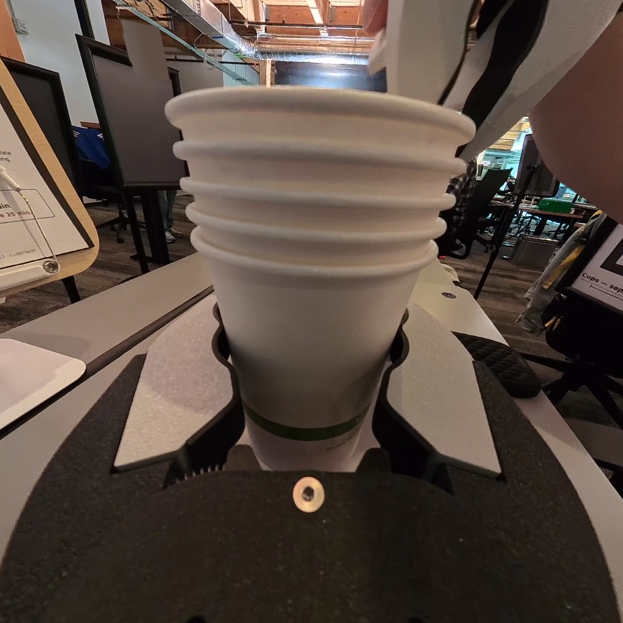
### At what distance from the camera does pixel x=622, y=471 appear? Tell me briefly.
Roughly 40.4 cm.

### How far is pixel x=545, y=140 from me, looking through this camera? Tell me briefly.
23.8 cm or so.

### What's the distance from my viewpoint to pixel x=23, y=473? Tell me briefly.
I'd say 21.7 cm.

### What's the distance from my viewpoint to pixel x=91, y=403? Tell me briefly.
28.2 cm, roughly.

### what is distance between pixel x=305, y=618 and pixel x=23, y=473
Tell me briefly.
The distance is about 31.2 cm.

